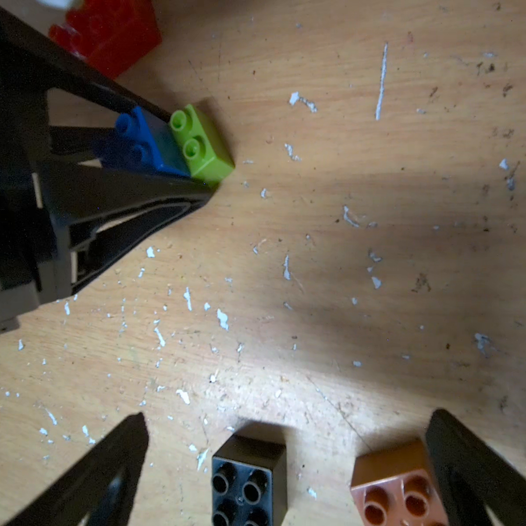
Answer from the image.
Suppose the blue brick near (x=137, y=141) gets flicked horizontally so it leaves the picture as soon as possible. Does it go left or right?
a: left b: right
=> a
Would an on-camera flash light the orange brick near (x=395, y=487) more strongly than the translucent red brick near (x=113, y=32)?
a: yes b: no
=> a
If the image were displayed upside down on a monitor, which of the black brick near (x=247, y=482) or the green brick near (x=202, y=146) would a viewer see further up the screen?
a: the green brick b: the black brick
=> b
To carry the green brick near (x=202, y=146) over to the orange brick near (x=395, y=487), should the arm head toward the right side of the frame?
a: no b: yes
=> b
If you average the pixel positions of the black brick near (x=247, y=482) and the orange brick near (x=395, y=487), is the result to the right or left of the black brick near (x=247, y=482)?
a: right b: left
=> a
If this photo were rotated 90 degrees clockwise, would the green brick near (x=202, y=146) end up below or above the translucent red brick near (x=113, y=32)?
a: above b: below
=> b
